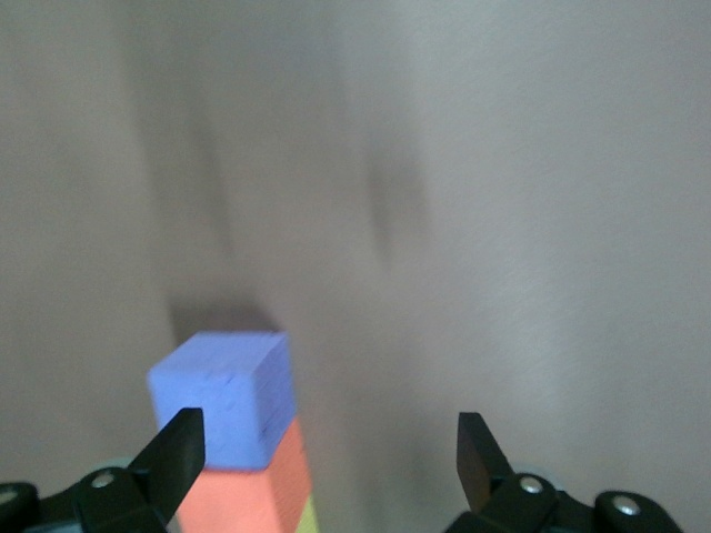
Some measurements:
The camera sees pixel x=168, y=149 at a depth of 10 in.
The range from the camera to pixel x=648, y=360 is 10 in.
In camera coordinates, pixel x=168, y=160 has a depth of 10 in.
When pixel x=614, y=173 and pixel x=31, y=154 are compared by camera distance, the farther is pixel x=31, y=154.
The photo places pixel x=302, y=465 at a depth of 12 in.
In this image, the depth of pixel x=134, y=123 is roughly 10 in.
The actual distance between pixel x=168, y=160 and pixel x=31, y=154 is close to 4 in.
